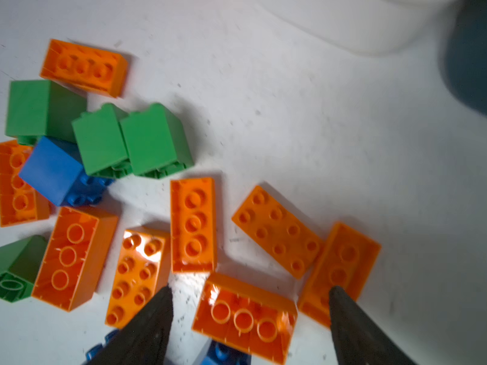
Were this image turned on its side counterclockwise, would the blue lego at column 52, row 170 be shown above or below the orange brick at column 247, row 317? Format: JSON
Answer:
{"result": "below"}
Starting at the orange brick at column 247, row 317 in the picture, which horizontal direction leads away from the blue lego at column 52, row 170, right or left? Format: JSON
Answer:
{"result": "right"}
